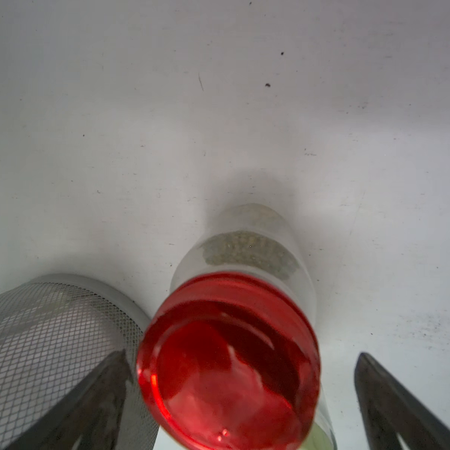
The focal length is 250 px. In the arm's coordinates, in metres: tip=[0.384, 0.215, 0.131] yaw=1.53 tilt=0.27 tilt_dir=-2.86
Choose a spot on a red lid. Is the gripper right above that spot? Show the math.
Red lid: pixel (229, 361)
Where the gripper would land: (240, 367)
Error right in the picture ≈ -0.003 m
Error up in the picture ≈ 0.013 m
Picture right, in the arm's axes = (cos(yaw), sin(yaw)) = (cos(1.53), sin(1.53)) = (0.041, 0.999)
Picture up, in the arm's axes = (-sin(yaw), cos(yaw)) = (-0.999, 0.041)
Move = error right * picture right + error up * picture up = -0.003 * (0.041, 0.999) + 0.013 * (-0.999, 0.041) = (-0.013, -0.002) m
Goal = tip + move = (0.384, 0.215) + (-0.013, -0.002) = (0.371, 0.213) m
Distance to move = sqrt((-0.013)^2 + (-0.002)^2) = 0.013 m
Lined up (within 0.02 m)? 0.013 < 0.02, so yes
